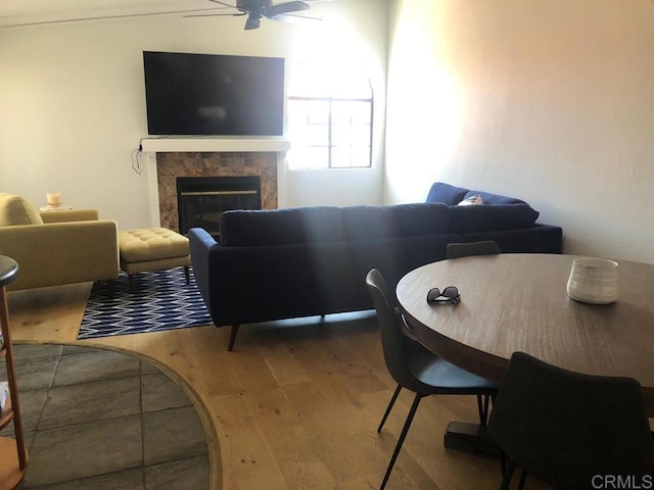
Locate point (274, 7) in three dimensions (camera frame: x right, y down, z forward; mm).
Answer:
(-457, -2062, 4527)

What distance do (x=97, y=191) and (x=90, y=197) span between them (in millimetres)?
111

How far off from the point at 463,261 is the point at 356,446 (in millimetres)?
934

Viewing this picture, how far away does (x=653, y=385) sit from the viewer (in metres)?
1.17

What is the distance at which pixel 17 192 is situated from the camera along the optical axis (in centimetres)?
609

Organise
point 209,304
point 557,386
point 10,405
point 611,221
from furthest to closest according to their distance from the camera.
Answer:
point 611,221 > point 209,304 > point 10,405 > point 557,386

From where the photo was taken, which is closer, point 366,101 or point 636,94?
point 636,94

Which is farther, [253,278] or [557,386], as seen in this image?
[253,278]

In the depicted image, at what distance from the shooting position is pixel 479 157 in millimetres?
5160

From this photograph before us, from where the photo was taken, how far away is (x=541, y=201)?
173 inches

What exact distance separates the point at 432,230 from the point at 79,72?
15.6 feet

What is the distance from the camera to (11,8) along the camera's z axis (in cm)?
535

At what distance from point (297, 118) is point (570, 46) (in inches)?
152

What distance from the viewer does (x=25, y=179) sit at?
6.08 m

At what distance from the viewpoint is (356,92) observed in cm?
726

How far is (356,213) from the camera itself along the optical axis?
334 cm

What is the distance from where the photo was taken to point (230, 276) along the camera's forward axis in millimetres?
3113

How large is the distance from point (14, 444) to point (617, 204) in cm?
382

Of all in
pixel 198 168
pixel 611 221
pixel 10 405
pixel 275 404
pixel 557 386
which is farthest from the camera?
pixel 198 168

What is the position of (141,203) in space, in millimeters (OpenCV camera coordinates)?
(-2299, -513, 6465)

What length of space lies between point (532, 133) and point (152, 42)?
447 centimetres

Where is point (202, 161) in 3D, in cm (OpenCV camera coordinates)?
(-156, -105, 657)

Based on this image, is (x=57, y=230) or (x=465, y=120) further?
(x=465, y=120)
